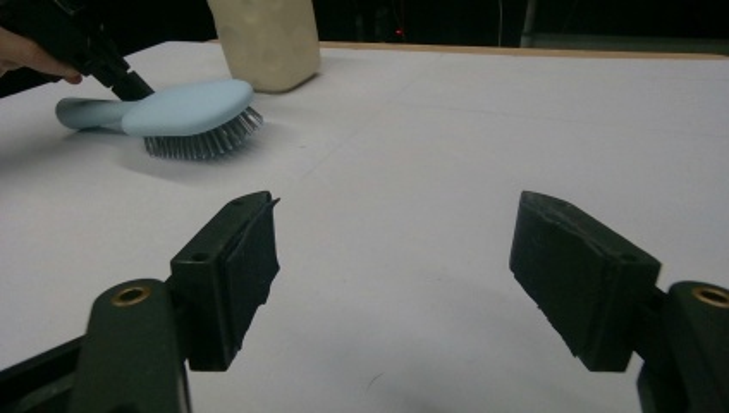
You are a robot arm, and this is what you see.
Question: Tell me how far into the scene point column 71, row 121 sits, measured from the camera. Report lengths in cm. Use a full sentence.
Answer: The depth of point column 71, row 121 is 35.2 cm.

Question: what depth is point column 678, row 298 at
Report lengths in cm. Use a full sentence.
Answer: Point column 678, row 298 appears at a camera distance of 6.2 cm.

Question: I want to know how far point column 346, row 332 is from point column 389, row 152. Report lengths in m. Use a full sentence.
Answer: The straight-line distance between point column 346, row 332 and point column 389, row 152 is 0.146 m.

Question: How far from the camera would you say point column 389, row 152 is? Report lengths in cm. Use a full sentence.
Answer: Point column 389, row 152 appears at a camera distance of 26.6 cm.

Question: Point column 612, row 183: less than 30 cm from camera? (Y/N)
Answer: Y

